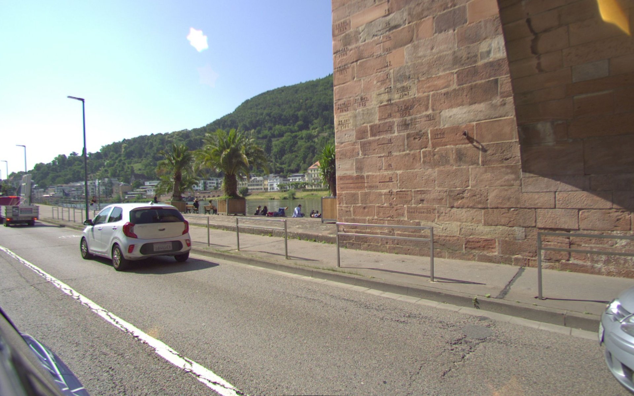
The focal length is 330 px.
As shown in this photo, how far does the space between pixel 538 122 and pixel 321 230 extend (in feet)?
23.4

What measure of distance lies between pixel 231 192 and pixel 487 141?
16.3 m

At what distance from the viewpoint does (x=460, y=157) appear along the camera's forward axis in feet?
22.2

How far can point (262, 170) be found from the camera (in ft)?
69.9

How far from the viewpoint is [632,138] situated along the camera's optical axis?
499 centimetres

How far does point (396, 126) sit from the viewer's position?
7.73 m

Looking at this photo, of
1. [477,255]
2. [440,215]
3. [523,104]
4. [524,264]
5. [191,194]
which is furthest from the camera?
[191,194]

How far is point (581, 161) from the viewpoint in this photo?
215 inches

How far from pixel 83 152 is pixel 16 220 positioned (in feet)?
19.3

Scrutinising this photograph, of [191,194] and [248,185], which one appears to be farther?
[191,194]

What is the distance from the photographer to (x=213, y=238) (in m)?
12.5

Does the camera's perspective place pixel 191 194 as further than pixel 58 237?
Yes

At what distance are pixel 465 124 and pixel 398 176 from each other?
177cm

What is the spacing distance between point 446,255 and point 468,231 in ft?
2.33

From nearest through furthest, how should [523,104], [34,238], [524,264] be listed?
[523,104] < [524,264] < [34,238]

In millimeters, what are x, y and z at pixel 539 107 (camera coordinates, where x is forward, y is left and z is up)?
(5441, -3756, 1435)

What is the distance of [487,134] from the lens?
21.3 ft

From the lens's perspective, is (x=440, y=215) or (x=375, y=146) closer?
(x=440, y=215)

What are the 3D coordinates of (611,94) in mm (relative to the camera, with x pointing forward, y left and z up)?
(4863, -4420, 1465)

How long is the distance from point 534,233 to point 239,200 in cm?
1675

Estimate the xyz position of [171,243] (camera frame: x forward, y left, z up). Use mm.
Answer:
(7356, 3135, -1019)

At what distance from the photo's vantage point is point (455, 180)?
269 inches

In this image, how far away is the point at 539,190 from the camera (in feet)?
19.5
